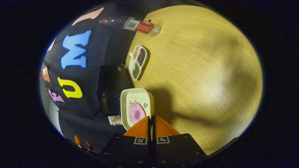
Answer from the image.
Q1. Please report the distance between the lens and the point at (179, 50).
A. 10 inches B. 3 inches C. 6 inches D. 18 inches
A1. C

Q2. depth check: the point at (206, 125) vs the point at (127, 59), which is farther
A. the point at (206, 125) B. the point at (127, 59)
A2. B

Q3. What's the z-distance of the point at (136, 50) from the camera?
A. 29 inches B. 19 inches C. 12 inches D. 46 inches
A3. C

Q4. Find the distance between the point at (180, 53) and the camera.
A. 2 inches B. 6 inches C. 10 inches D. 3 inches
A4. B

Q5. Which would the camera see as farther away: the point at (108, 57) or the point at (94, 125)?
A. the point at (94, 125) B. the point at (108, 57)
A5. A

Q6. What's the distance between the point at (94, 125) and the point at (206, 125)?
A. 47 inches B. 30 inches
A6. A

